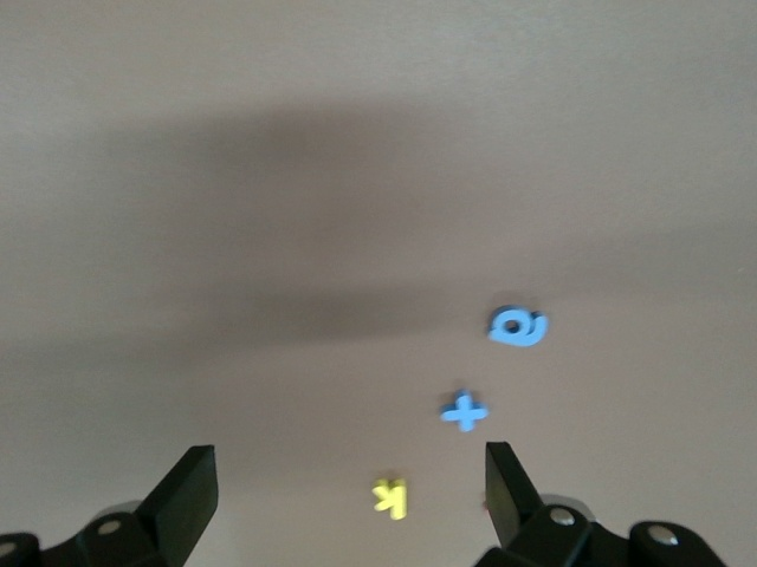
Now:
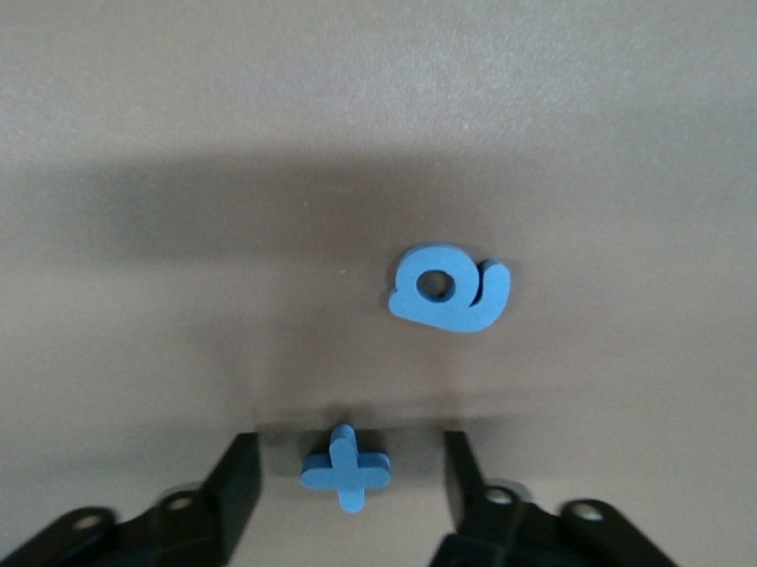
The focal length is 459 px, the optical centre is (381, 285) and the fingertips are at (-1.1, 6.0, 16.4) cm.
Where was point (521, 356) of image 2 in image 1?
[551, 354]
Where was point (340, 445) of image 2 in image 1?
[462, 399]
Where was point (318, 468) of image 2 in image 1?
[450, 410]
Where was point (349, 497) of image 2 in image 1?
[465, 424]
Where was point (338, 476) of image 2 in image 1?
[460, 414]
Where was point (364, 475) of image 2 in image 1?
[474, 413]
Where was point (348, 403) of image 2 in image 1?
[465, 379]
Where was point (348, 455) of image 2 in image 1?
[466, 404]
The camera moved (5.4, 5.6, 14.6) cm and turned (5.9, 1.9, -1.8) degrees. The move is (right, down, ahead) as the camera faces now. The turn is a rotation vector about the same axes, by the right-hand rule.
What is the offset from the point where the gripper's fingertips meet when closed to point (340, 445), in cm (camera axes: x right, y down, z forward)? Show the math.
Match in image 1: (462, 399)
Lens distortion: small
Corrected for the turn = (462, 399) rotated by (-5.9, -1.9, 1.8) degrees = (444, 452)
Shift in x = 444 - 340 = 104 px
Pixels from centre = 444 - 381 = 63 px
Depth = (focal length * move right - pixels from centre * move ahead) / shift = (459 * 5.4 - 63 * 14.6) / 104 = (2478.6 - 919.8) / 104 = 1558.8 / 104 = 15.0 cm
Right of the camera = (x - centre x) * depth / focal length = (340 - 381) * 15.0 / 459 = -1.3 cm
Down from the camera = (y - centre y) * depth / focal length = (445 - 285) * 15.0 / 459 = 5.2 cm
Offset = (right, down, depth) - fingertips = (-1.3, 5.2, 15.0) - (-1.1, 6.0, 16.4) = (-0.2, -0.8, -1.4) cm
Would closing now pinch that exact spot? yes
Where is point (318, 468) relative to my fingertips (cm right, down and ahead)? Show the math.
Match in image 1: (450, 410)
Lens distortion: small
Corrected for the turn = (450, 410) rotated by (-5.9, -1.9, 1.8) degrees = (432, 464)
Shift in x = 432 - 318 = 114 px
Pixels from centre = 432 - 381 = 51 px
Depth = (focal length * move right - pixels from centre * move ahead) / shift = (459 * 5.4 - 51 * 14.6) / 114 = (2478.6 - 744.6) / 114 = 1734 / 114 = 15.2 cm
Right of the camera = (x - centre x) * depth / focal length = (318 - 381) * 15.2 / 459 = -2.1 cm
Down from the camera = (y - centre y) * depth / focal length = (468 - 285) * 15.2 / 459 = 6.1 cm
Offset = (right, down, depth) - fingertips = (-2.1, 6.1, 15.2) - (-1.1, 6.0, 16.4) = (-1.0, 0.1, -1.2) cm
Would closing now pinch that exact spot? yes
